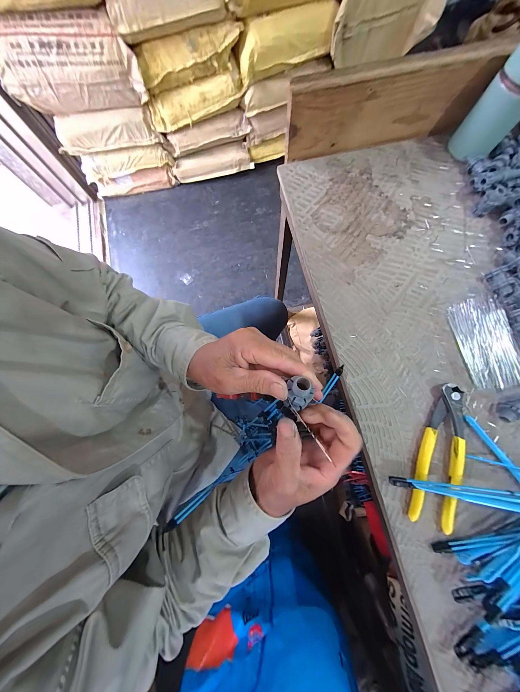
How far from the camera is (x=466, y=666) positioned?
0.235m

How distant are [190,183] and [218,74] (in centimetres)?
44.7

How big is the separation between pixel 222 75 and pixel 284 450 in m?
1.383

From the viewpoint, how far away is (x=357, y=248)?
0.349 meters

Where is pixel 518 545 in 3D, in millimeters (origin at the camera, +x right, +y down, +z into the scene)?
(272, 210, 242)

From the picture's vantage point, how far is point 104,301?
24.3 centimetres

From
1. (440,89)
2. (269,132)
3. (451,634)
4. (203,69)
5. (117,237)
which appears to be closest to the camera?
(451,634)

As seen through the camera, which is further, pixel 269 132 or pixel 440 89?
pixel 269 132

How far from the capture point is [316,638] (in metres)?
0.417

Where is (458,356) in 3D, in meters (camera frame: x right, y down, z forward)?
(0.270, 0.015, 0.313)

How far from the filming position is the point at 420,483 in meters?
0.261

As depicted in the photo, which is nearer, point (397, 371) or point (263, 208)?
point (397, 371)

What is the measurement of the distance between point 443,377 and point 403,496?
0.517 feet

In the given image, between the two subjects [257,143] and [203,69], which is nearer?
[203,69]

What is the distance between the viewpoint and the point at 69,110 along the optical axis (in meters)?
0.924

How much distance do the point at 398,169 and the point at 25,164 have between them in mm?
1518

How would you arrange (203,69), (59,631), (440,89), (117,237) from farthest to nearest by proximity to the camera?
1. (117,237)
2. (203,69)
3. (440,89)
4. (59,631)

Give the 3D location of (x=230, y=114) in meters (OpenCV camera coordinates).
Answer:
(-0.134, -1.042, 1.033)

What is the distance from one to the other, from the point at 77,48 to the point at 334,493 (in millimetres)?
1777

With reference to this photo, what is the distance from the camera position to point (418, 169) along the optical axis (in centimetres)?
37.8

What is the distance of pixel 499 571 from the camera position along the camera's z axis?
0.234 meters

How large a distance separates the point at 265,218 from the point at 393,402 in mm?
1224

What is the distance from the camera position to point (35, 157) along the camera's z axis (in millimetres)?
1012
